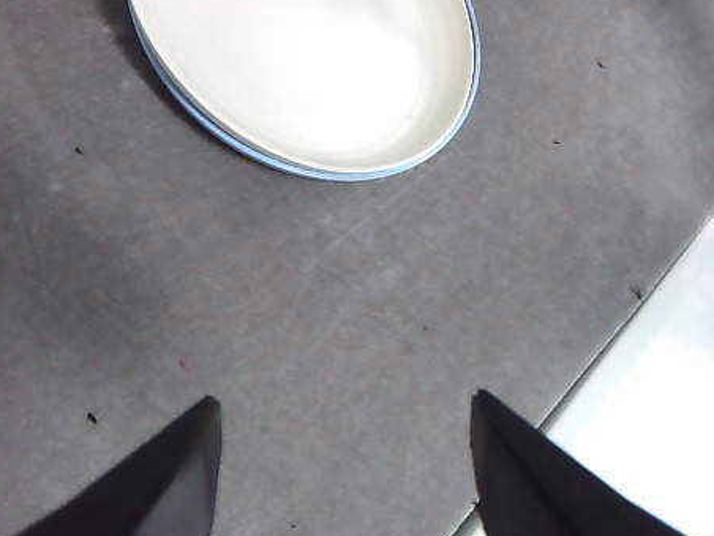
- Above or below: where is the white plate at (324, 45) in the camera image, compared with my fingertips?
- Above.
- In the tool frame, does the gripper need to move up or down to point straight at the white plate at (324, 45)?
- Up.
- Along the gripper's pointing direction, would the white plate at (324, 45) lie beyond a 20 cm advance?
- Yes.
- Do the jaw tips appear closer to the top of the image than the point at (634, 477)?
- Yes.
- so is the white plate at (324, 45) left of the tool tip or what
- Yes.
